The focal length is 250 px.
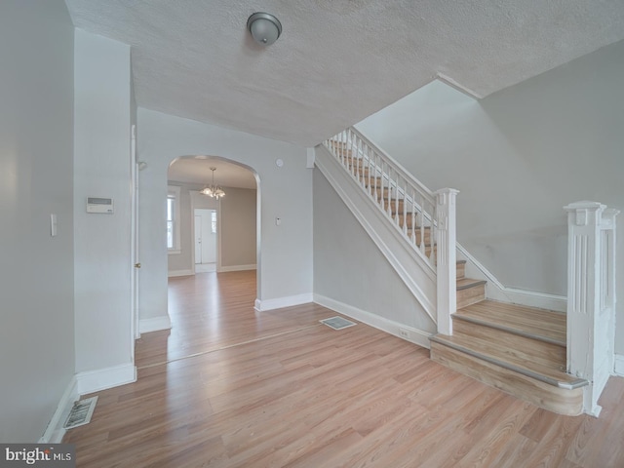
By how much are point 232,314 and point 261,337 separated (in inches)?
40.5

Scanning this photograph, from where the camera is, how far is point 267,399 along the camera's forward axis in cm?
177

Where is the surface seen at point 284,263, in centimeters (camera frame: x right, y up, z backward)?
(-45, -48, -395)

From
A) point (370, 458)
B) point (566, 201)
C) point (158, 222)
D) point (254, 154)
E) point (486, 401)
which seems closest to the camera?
point (370, 458)

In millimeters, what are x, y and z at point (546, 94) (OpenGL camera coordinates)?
(2298, 1371, -2416)

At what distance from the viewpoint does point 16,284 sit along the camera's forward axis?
104 centimetres

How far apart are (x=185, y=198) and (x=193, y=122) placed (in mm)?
4743

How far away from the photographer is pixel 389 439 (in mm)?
1426

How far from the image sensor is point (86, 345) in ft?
5.98

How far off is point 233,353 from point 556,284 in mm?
3246

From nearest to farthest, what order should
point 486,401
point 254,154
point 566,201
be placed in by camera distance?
point 486,401, point 566,201, point 254,154

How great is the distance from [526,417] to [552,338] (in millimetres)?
665

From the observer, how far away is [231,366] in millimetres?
2205

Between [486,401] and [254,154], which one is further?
[254,154]

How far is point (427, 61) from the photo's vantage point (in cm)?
205

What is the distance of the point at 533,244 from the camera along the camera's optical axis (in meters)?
2.54

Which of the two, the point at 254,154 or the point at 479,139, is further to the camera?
the point at 254,154

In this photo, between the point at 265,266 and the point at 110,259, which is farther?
the point at 265,266

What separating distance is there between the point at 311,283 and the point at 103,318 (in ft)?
9.37

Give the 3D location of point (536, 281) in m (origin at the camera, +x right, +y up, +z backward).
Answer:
(2.31, -0.49, -2.54)

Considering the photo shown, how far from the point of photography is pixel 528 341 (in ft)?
6.48

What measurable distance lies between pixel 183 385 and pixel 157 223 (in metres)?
1.84

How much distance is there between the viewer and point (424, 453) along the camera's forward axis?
1.33m
